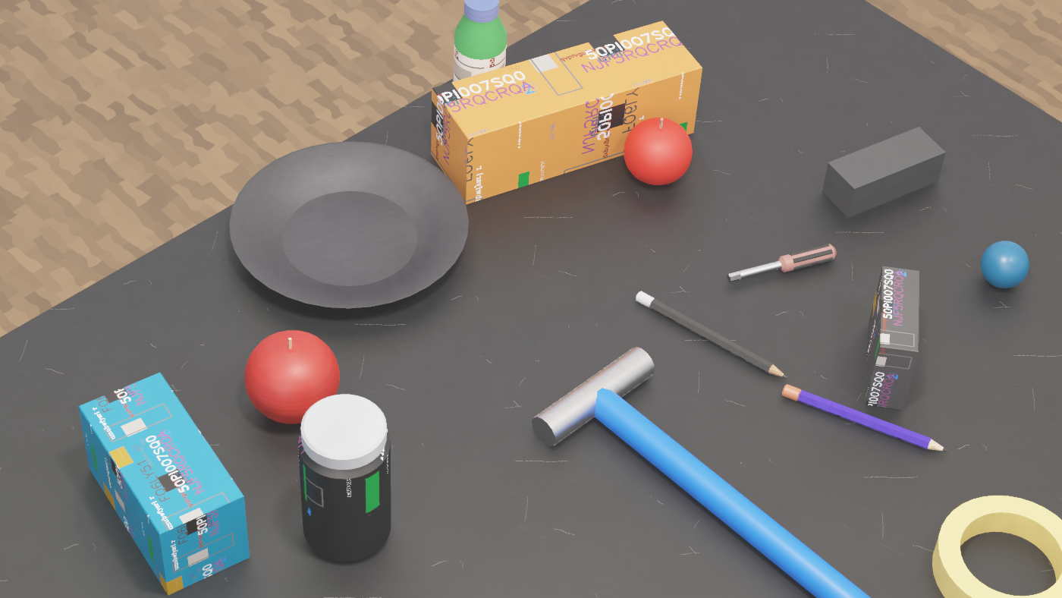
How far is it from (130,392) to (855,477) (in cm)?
55.5

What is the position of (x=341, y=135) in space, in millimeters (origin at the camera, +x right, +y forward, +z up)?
(-282, 3030, 244)

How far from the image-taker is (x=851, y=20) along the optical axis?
195.9 cm

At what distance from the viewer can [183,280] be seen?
1.682 metres

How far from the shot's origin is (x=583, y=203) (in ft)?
5.799

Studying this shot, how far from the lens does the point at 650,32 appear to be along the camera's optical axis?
1.810 meters

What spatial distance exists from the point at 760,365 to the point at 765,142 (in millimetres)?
277

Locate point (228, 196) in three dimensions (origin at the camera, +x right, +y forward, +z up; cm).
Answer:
(-43.5, 292.9, 14.7)

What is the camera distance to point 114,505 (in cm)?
150.9

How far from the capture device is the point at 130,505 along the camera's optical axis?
1.459m

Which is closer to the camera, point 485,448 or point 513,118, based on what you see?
point 485,448

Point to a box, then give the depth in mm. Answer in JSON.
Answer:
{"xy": [893, 338], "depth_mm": 1577}

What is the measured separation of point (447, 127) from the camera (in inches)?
68.53

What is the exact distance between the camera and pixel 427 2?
3257 millimetres

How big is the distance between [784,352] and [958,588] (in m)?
0.267

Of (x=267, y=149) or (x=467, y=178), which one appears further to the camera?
(x=267, y=149)

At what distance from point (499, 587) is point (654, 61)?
530 mm

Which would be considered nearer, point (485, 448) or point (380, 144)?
point (485, 448)
